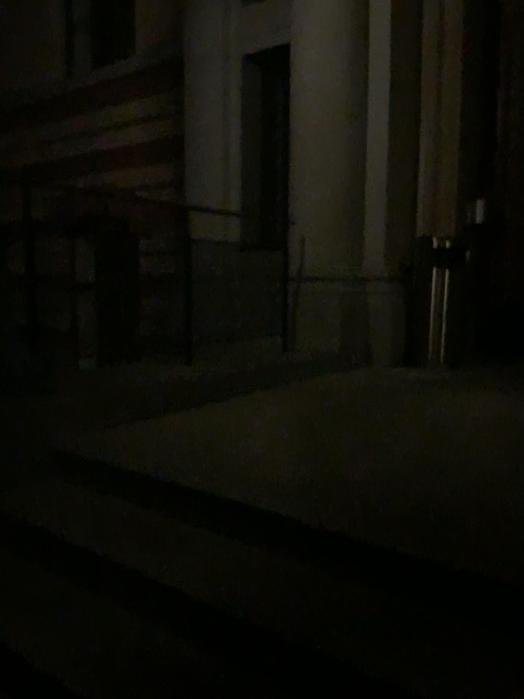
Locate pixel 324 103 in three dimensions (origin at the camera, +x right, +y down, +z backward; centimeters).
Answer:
(50, -187, -462)

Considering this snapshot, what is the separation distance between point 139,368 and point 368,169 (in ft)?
8.73

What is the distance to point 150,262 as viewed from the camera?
351 cm

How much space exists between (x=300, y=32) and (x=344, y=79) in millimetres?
482

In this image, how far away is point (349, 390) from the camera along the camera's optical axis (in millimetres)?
3643

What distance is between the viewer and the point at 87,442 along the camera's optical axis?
255 centimetres

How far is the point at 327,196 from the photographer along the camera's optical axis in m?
4.72

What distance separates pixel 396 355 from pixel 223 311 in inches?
58.2

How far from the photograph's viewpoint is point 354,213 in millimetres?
4855

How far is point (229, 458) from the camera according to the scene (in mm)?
2287

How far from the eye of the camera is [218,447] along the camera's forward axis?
2.46 meters

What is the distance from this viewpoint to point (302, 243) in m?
4.72

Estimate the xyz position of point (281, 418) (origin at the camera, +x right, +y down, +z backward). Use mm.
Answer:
(102, 384, -2980)

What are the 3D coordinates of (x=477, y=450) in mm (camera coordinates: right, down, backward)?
(896, 449, -2434)

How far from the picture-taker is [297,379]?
389 centimetres
